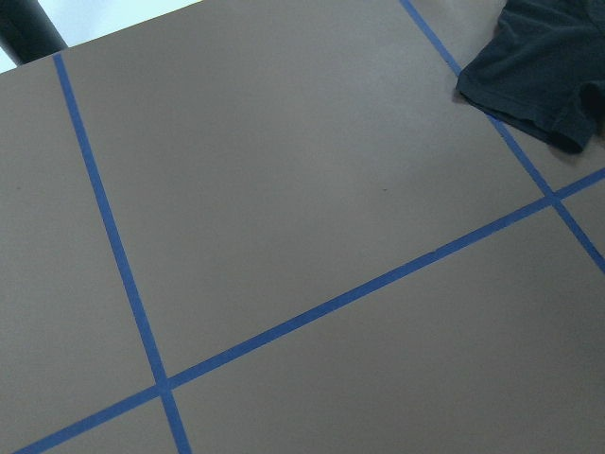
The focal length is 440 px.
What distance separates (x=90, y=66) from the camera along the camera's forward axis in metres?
0.503

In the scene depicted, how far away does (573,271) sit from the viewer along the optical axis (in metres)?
0.405

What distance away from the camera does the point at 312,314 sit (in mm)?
397

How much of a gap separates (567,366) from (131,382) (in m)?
0.374

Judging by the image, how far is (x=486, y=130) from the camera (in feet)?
1.520

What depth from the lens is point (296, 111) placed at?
476 mm

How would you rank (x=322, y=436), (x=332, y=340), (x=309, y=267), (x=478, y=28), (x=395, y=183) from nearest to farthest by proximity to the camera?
(x=322, y=436), (x=332, y=340), (x=309, y=267), (x=395, y=183), (x=478, y=28)

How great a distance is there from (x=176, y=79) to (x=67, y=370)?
12.51 inches

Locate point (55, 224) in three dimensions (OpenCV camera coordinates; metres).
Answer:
(-0.244, -0.005, 0.434)

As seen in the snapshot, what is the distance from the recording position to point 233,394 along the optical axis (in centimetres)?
37.3

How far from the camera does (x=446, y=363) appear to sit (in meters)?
0.379

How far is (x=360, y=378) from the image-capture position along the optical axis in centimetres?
37.6

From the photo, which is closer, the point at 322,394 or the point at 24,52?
the point at 322,394

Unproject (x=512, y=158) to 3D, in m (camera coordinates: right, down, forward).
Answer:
(0.215, -0.073, 0.450)

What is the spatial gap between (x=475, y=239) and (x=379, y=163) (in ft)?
0.393

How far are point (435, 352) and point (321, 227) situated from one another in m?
0.152

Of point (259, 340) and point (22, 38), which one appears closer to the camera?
point (259, 340)

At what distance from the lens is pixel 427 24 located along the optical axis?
51.7 cm

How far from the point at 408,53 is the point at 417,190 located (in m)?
0.174

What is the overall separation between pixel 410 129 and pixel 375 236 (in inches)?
5.07

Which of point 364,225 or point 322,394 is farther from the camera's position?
point 364,225

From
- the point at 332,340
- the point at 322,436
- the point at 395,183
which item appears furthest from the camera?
the point at 395,183

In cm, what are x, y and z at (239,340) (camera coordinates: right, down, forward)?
(-5.6, 9.8, 39.0)
